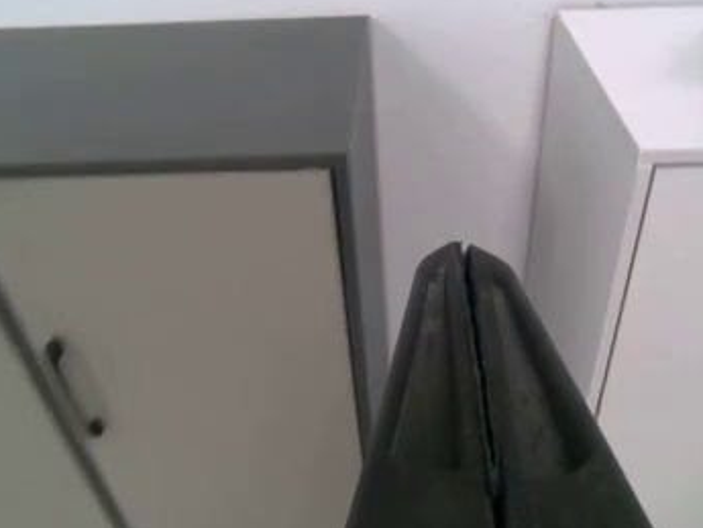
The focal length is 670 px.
From this vantage point, how far off is the spot at pixel (681, 266) in millimetres? Leave out the unit. 378
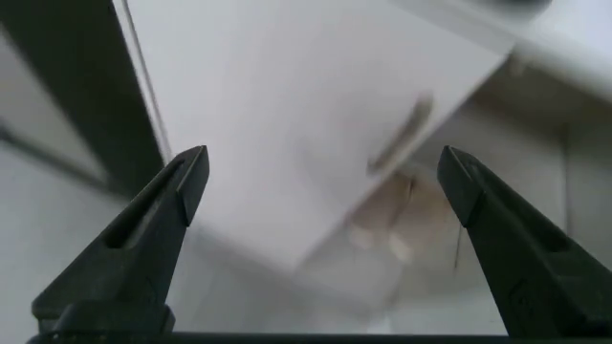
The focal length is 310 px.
From this vantage point, how far off is the spot at pixel (187, 327) in millimetres? Leave out the unit. 655
